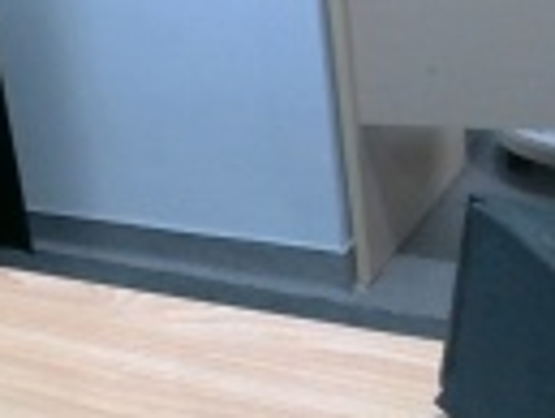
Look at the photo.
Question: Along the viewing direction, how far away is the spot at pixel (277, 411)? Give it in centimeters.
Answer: 50.3 centimeters.

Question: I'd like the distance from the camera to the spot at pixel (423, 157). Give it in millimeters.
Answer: 1997 millimeters.

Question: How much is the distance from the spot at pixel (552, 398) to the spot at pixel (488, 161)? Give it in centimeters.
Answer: 219.4 centimeters.

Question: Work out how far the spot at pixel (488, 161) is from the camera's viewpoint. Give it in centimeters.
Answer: 224.1 centimeters.

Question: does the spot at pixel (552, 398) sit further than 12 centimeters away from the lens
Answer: No.

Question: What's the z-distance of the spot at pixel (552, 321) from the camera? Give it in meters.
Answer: 0.091 meters.

